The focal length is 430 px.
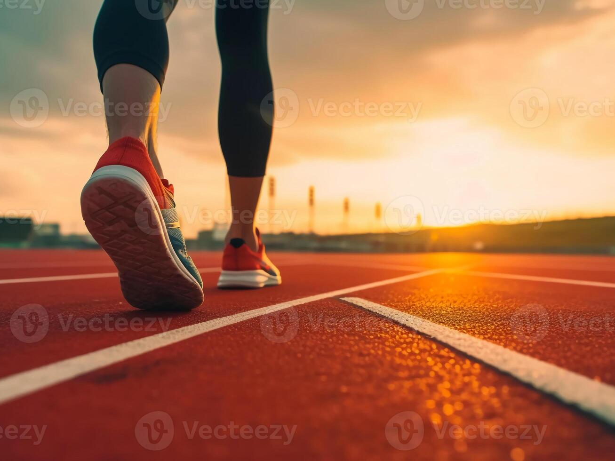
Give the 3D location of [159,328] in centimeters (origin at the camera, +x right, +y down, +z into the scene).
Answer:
(-45, 30, 130)

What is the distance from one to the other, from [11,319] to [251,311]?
2.65 feet

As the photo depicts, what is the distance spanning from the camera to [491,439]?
0.62 meters

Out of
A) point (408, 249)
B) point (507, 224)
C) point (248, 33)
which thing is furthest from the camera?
point (507, 224)

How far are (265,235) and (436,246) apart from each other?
16964mm

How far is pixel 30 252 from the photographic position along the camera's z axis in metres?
15.4

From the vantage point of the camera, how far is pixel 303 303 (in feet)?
6.11

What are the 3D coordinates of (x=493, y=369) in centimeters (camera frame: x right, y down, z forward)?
(39, 29, 89)

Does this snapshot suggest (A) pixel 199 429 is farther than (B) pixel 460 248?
No

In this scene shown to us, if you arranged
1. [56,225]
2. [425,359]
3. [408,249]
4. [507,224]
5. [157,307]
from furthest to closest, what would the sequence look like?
[507,224], [56,225], [408,249], [157,307], [425,359]

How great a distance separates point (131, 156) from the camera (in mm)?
1403

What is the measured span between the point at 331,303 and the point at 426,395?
1.11m

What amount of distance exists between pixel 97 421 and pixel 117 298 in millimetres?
1653

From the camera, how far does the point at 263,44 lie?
2407 millimetres

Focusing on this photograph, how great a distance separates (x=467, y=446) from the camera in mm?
594

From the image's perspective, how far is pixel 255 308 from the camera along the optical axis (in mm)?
1689

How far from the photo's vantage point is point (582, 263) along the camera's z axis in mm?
8442

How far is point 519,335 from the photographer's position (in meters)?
1.22

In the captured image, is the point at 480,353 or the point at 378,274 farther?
the point at 378,274

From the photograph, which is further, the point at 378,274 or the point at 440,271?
the point at 440,271

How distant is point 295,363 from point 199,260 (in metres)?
8.30

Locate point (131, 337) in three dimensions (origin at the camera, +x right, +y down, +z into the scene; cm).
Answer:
(-48, 29, 116)

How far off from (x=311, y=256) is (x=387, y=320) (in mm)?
9899
